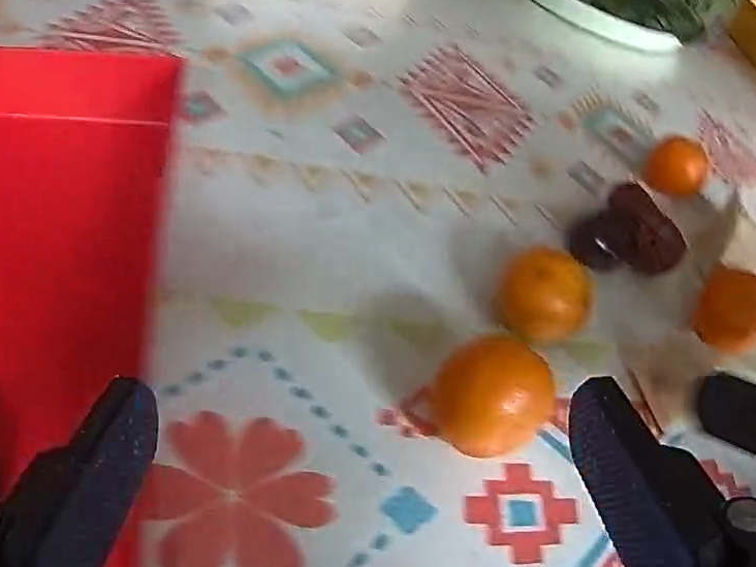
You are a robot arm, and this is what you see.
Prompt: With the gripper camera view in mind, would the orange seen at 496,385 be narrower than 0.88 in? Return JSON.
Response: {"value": false}

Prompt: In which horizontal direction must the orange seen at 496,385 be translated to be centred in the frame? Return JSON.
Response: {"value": "left"}

